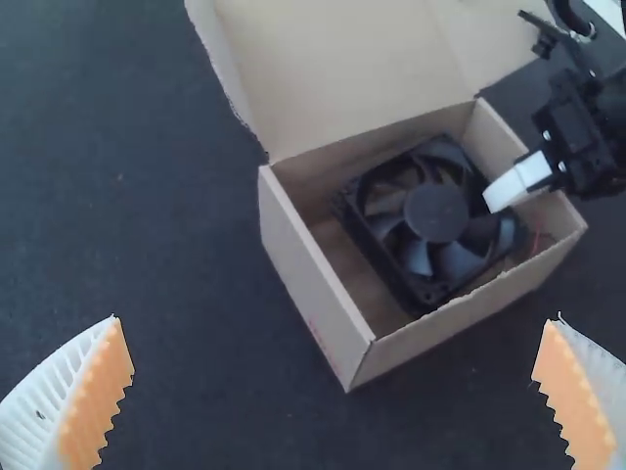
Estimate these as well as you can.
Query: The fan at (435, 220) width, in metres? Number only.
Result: 0.096
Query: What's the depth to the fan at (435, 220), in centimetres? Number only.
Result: 32.4
